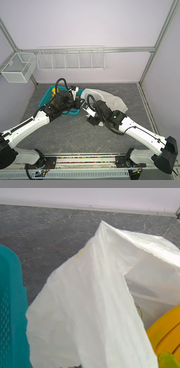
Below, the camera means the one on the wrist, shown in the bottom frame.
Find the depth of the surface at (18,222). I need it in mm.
Approximately 470 millimetres
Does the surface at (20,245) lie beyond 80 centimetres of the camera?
Nope
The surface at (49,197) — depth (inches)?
Approximately 21.0 inches
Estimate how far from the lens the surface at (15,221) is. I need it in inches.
Approximately 18.5 inches
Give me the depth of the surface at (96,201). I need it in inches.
Approximately 22.9 inches
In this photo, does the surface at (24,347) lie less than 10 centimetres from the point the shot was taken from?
Nope
